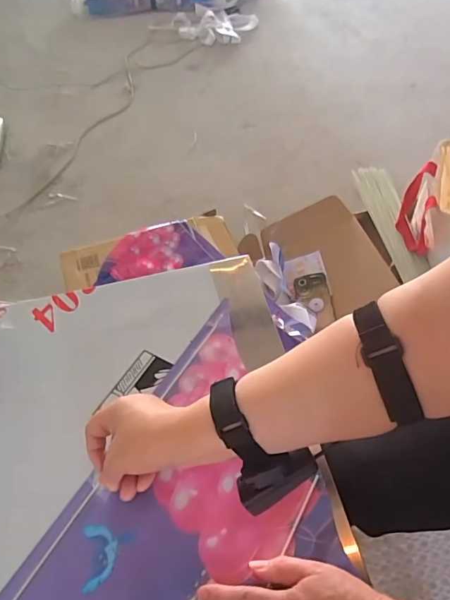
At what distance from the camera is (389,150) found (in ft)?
4.724

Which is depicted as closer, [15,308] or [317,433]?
[317,433]

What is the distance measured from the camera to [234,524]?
0.427 metres

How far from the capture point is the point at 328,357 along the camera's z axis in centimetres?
33.4

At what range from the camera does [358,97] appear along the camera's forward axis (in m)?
1.609

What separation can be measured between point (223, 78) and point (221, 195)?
0.619 metres

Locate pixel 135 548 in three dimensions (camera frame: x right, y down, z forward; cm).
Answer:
(-8.2, 22.6, 42.2)

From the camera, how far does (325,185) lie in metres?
1.367

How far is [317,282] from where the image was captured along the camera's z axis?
1.096 meters

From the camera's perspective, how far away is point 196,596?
1.302 feet

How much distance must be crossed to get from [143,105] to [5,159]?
0.473 metres

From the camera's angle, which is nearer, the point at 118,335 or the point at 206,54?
the point at 118,335

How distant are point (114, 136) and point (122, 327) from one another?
1.058 metres

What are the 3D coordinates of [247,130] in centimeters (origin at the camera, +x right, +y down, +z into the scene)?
(7.6, -57.4, 152.1)

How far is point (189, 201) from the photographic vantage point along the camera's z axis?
1.306m

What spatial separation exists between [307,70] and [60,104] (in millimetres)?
918

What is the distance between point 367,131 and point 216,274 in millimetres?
1174

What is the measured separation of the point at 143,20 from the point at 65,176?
93.1 centimetres

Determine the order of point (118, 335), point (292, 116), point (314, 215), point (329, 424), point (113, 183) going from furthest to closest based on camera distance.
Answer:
point (292, 116)
point (113, 183)
point (314, 215)
point (118, 335)
point (329, 424)

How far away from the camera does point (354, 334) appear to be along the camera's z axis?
12.97 inches

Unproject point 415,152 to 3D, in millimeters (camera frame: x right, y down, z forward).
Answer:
(604, -468, 1407)

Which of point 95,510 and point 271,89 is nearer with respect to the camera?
point 95,510

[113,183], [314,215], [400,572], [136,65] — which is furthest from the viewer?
[136,65]
